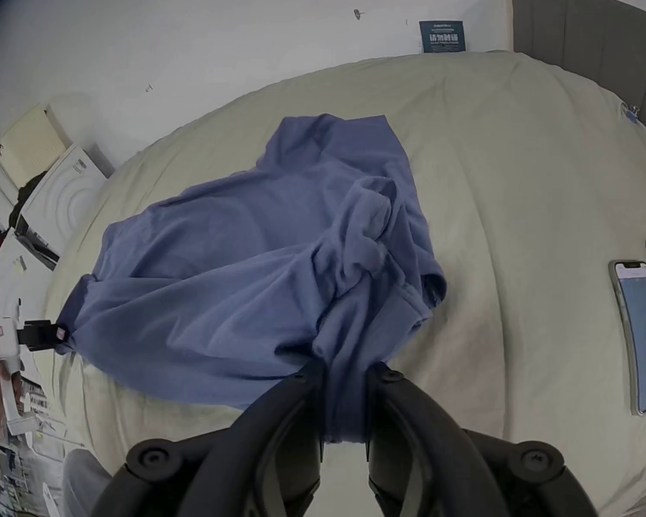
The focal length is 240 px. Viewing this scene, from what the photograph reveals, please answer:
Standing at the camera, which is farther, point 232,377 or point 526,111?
point 526,111

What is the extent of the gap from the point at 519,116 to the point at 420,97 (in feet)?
0.564

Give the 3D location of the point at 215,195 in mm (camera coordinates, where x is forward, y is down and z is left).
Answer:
(308, -85, 147)

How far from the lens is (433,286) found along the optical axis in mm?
155

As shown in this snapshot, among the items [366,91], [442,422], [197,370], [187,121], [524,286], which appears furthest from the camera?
[187,121]

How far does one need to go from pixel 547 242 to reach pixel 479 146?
14.9 centimetres

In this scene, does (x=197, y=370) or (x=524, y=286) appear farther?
(x=197, y=370)

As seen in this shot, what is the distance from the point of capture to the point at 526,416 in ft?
0.324

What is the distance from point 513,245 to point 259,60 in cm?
107.0

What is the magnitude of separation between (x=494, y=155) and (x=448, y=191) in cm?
9.2

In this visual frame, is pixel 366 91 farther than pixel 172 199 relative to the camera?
Yes

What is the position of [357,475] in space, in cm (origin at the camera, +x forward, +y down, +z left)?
(11.8, 14.3, -1.9)

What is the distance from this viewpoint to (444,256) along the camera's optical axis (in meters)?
0.183

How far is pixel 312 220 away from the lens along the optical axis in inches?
9.02

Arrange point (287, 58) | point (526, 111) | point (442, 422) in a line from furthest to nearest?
point (287, 58) > point (526, 111) > point (442, 422)

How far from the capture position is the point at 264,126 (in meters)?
0.453

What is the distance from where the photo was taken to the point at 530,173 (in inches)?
7.59

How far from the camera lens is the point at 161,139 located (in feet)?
3.038

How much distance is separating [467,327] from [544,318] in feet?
0.214

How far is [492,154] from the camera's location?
22.4 centimetres

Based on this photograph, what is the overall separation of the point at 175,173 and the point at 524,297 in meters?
0.644

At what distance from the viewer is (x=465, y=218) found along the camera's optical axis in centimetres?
19.4

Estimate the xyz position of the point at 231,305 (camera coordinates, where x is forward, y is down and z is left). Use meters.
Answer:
(0.192, 0.039, 0.077)
